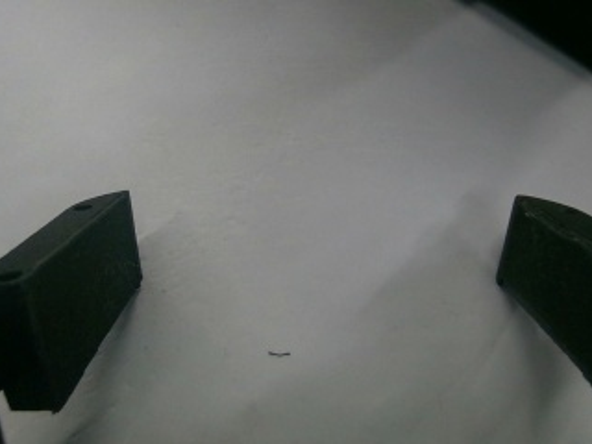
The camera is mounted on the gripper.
From this vantage point, how far off is the surface at column 496, row 19?
(A) 14.1 cm
(B) 9.1 cm
(C) 21.8 cm

A

Tell me the distance from the viewpoint to the surface at column 474, row 148.
(A) 2.7 cm
(B) 11.7 cm
(C) 5.6 cm

B

How far does the surface at column 71, row 398 lie from the point of view of this shot?
(A) 8.6 cm
(B) 4.6 cm

A

Compared with the surface at column 163, row 396, is the surface at column 415, row 132 closer to the camera?
(A) No
(B) Yes

A

Between the surface at column 34, row 76 and the surface at column 309, row 30, what's the distance?
(A) 8.9 cm
(B) 6.3 cm

A

How far away does the surface at column 309, row 30 sit from the point where this was shot?
(A) 7.4 cm
(B) 13.5 cm

B

